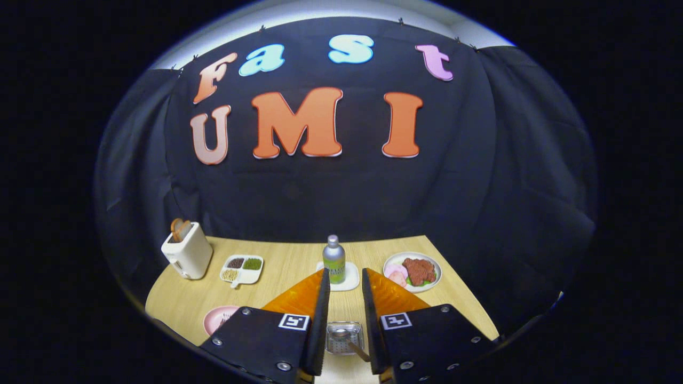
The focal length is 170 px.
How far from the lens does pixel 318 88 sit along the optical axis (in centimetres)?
51.0

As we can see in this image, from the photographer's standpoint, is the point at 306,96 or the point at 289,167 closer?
the point at 306,96

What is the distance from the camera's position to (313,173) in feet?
2.154

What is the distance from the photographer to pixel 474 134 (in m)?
0.563

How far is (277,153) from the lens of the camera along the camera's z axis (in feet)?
2.034

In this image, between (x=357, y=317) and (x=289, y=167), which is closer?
(x=357, y=317)

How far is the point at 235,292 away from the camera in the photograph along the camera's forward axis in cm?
38.9

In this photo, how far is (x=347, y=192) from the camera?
0.692 meters

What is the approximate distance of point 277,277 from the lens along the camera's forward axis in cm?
49.1

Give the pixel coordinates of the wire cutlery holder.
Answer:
(344, 336)

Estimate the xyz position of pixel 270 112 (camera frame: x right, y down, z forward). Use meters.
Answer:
(-0.285, -0.375, 0.545)

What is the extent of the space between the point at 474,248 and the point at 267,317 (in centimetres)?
98.3

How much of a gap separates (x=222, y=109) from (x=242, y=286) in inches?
31.36

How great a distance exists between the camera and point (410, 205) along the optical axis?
72.8 cm

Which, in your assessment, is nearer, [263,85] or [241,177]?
[263,85]

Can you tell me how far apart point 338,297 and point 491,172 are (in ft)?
2.922

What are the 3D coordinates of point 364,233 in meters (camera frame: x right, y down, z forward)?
(0.087, 0.182, 0.786)

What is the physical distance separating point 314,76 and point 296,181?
48.5cm

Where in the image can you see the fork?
[223, 318]
